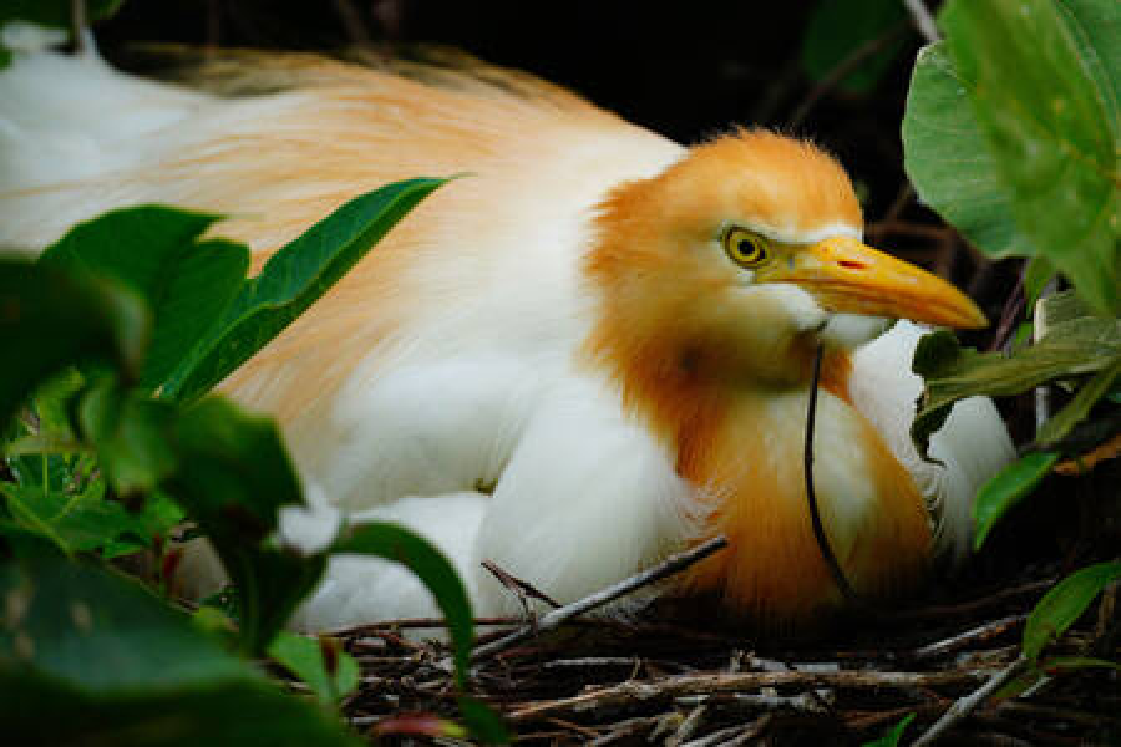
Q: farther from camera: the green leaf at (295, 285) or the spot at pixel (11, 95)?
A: spot at pixel (11, 95)
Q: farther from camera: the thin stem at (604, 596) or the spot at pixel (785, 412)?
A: spot at pixel (785, 412)
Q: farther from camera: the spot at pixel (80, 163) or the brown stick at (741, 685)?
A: spot at pixel (80, 163)
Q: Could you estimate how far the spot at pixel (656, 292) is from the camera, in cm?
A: 66.4
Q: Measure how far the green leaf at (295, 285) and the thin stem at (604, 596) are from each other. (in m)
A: 0.133
